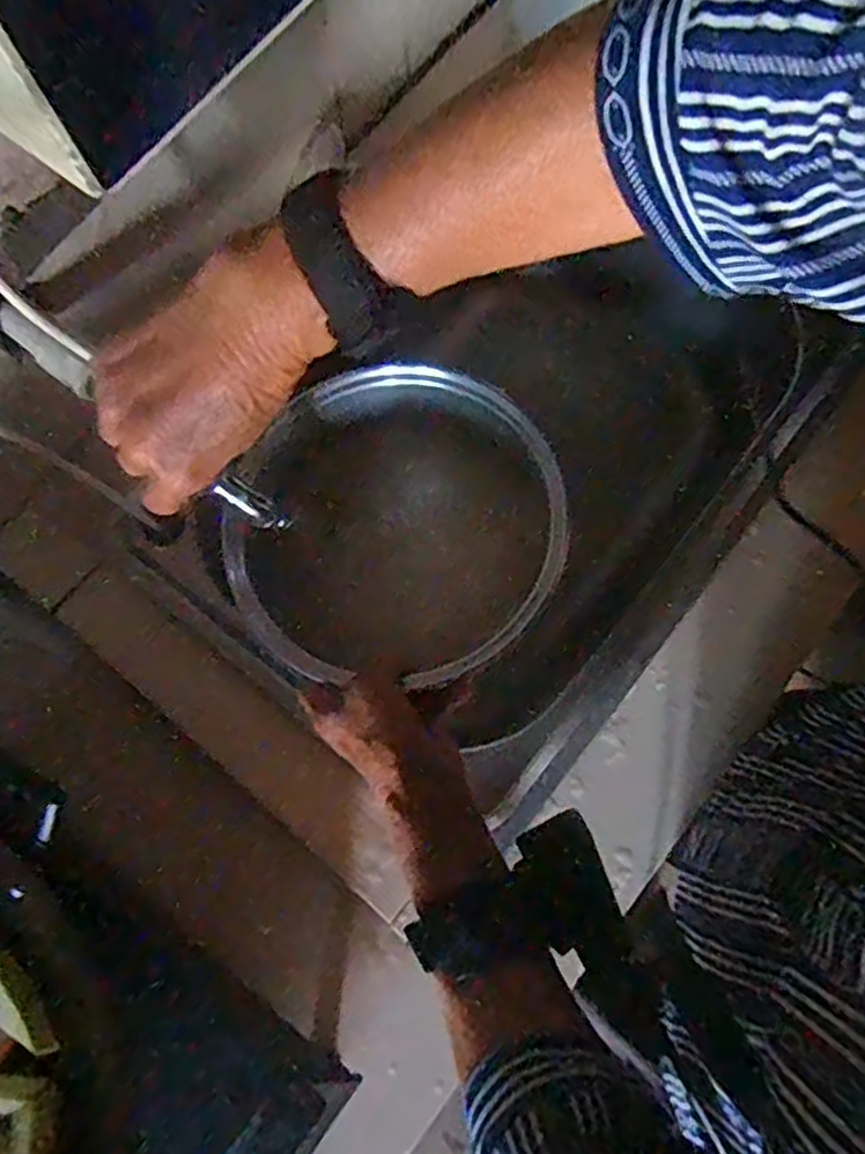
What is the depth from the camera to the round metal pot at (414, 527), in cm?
50.4
